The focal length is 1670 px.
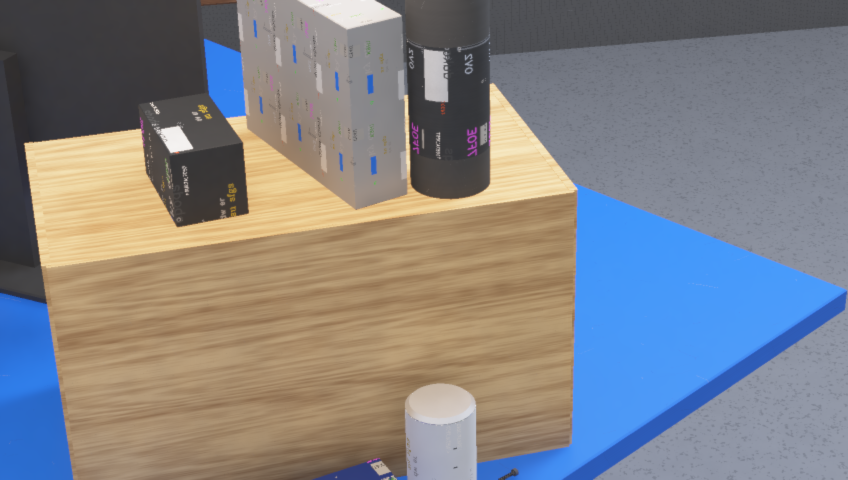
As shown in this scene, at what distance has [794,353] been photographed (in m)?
3.30

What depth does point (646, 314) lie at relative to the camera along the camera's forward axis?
75.63 inches

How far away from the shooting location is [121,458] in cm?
156.2

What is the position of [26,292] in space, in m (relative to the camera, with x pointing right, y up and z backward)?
(-0.470, -0.062, -1.980)

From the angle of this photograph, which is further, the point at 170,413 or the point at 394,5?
the point at 394,5

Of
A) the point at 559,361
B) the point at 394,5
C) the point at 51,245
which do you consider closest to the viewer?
the point at 51,245

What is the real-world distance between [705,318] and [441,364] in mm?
430

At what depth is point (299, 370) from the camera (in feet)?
5.15

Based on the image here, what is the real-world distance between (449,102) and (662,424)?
463 mm

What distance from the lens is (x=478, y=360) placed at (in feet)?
5.31

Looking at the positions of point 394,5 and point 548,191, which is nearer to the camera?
point 548,191

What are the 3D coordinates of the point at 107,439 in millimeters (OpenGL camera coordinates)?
(-293, -185, -1548)

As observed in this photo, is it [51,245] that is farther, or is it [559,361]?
[559,361]

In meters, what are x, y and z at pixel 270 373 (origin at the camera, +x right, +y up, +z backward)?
(-0.143, -0.125, -1.562)

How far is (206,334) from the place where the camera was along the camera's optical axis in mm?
1525

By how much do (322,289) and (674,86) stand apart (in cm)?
308.9

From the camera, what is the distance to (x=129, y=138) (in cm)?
168.9

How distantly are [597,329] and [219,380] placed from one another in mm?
517

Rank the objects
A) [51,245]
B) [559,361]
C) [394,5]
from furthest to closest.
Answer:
[394,5], [559,361], [51,245]

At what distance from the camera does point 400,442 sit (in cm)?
163.7

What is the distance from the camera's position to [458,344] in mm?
1603

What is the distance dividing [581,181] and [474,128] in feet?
8.19

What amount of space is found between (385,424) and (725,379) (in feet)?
1.37
